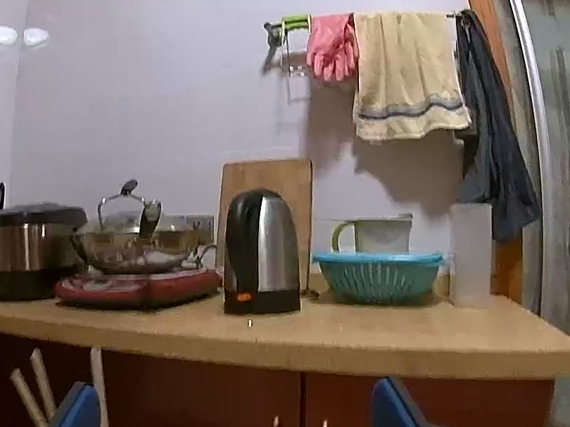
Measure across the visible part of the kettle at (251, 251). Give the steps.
True size ≈ 13.6 cm
Endpoints: (225, 252), (297, 250)
Size in pixels = sqrt((297 - 225)^2 + (252 - 250)^2) = 72 px
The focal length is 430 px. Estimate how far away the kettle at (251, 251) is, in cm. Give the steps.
Distance = focal length * true size / size in pixels = 430 * 13.6 / 72 = 81.2 cm
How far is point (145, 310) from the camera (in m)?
0.845
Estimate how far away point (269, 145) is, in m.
1.166
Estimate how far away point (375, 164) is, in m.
1.065
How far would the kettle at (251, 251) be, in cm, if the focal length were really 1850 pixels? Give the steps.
Distance = focal length * true size / size in pixels = 1850 * 13.6 / 72 = 349.4 cm
